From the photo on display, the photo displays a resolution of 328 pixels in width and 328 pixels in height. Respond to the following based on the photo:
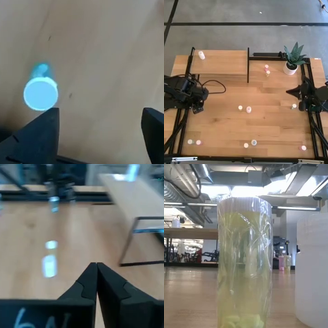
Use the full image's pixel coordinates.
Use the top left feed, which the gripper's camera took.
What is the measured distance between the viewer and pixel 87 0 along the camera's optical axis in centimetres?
21.5

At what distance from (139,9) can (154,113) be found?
6.38 inches

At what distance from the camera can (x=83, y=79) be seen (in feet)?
0.793

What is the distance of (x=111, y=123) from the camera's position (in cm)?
26.7

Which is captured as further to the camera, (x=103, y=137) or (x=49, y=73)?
(x=103, y=137)

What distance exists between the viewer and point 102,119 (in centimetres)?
26.2

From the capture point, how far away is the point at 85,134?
0.872 feet

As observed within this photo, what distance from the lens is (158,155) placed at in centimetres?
8.6

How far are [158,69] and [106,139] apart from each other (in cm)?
10.5

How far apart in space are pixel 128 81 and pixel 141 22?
6.6 centimetres

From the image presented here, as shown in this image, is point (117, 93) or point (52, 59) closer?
point (52, 59)

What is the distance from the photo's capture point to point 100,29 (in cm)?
22.7

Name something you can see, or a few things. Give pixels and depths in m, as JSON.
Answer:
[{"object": "white-topped bottle", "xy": [42, 93], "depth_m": 0.173}]

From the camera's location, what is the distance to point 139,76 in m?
0.252

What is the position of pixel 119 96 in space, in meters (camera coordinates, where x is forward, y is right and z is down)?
(0.256, 0.043, 0.016)

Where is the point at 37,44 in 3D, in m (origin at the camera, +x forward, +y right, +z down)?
(0.221, -0.044, -0.037)

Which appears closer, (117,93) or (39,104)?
(39,104)

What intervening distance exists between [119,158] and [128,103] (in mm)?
79
